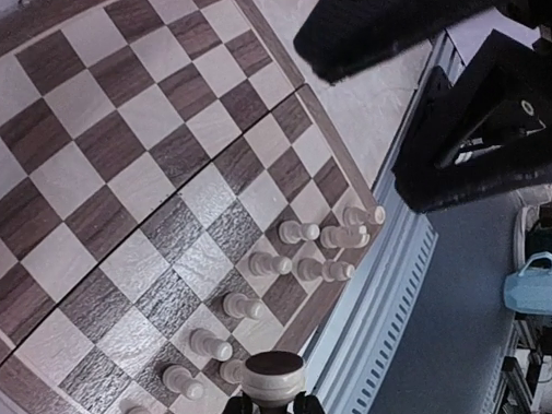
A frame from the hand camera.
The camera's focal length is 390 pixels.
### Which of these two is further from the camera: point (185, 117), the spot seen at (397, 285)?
The spot seen at (397, 285), by depth.

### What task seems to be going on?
A gripper seems to be handling a chess piece at a chessboard.

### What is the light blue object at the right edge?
It looks like a light blue container with a handle, such as a mug or basket.

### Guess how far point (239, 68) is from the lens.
Point (239, 68) sits about 25.3 centimeters away.

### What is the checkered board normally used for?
Playing chess

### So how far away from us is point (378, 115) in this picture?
Approximately 39.7 centimeters.

